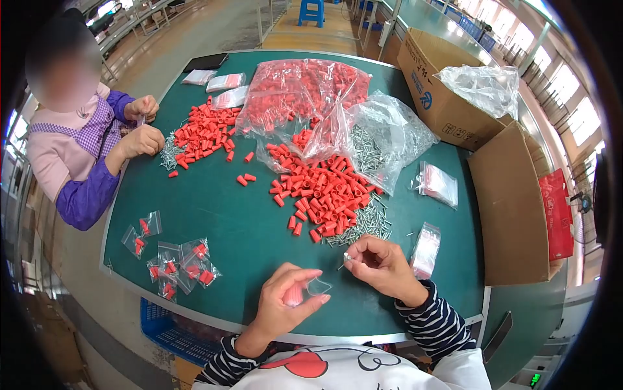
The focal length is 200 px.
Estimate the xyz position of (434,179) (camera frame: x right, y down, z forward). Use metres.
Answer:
(0.277, -0.041, 0.365)

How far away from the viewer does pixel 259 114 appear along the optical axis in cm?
40.7

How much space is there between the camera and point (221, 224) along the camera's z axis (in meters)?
0.350

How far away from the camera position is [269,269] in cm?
32.4

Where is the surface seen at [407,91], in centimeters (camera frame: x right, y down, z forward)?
(31.5, -33.2, 49.6)

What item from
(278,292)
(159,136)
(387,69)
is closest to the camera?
(278,292)

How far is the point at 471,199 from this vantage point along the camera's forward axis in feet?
1.248

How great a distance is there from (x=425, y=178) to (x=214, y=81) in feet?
1.979

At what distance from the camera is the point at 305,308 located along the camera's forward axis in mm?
240

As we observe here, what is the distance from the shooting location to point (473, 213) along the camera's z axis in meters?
0.368

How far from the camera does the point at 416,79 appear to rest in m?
0.426

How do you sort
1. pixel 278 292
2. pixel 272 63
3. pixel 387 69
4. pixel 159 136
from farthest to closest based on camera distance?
pixel 387 69
pixel 272 63
pixel 159 136
pixel 278 292

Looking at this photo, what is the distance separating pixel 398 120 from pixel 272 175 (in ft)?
0.911

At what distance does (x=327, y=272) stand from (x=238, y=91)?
458mm

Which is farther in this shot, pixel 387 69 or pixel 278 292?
pixel 387 69

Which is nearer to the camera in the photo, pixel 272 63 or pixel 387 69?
pixel 272 63

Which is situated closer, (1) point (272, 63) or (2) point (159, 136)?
(2) point (159, 136)

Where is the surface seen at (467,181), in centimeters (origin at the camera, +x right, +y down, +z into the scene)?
(43.0, -4.7, 40.0)

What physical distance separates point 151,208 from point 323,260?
14.86 inches

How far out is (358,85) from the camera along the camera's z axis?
0.410 meters

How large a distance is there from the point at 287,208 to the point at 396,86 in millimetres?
500

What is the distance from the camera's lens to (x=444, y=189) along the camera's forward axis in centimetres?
36.2

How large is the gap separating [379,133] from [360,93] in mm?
103
